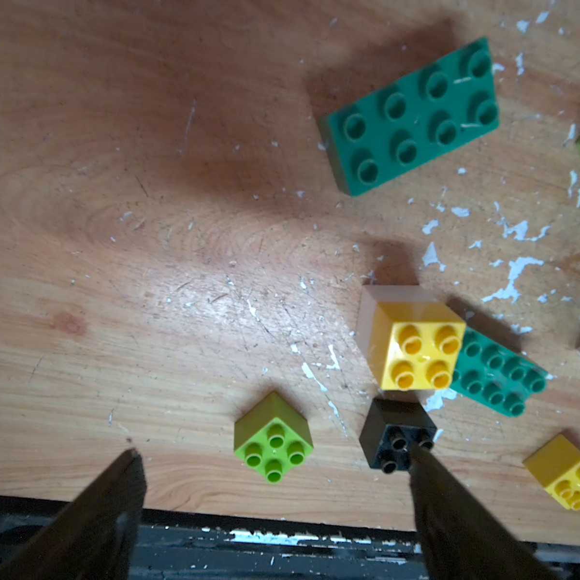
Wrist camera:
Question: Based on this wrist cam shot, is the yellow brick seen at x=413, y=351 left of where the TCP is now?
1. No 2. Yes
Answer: 1

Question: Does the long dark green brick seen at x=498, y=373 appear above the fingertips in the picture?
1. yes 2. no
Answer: 1

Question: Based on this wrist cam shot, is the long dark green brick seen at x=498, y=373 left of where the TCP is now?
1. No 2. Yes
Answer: 1

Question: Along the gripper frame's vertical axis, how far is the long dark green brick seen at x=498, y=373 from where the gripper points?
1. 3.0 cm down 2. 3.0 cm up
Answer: 1

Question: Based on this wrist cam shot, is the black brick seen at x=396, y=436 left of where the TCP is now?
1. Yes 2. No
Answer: 2

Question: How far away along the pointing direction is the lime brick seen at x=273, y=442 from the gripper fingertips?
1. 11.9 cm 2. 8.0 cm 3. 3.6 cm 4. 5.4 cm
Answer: 4

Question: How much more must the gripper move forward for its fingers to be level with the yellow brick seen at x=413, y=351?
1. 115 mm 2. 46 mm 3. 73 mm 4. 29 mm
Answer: 2

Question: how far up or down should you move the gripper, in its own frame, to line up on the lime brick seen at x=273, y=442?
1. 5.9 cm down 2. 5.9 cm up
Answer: 1

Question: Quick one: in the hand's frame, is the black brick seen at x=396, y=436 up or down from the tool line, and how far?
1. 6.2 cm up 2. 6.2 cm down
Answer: 2

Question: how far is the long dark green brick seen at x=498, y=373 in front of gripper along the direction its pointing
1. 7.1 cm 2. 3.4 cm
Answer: 1

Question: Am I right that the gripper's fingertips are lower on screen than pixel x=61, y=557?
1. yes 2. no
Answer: 2

